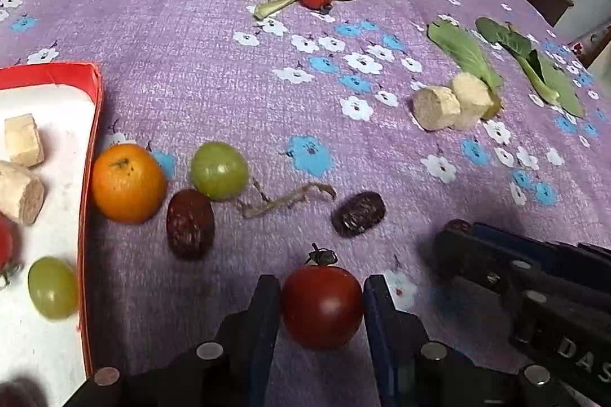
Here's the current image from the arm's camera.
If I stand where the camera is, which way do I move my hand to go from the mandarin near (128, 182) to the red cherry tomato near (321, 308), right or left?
Right.
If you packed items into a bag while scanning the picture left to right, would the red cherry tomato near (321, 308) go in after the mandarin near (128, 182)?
Yes.
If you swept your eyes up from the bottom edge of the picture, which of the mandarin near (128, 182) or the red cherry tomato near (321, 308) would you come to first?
The red cherry tomato.
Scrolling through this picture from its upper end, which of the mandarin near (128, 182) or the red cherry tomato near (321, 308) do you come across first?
The mandarin.
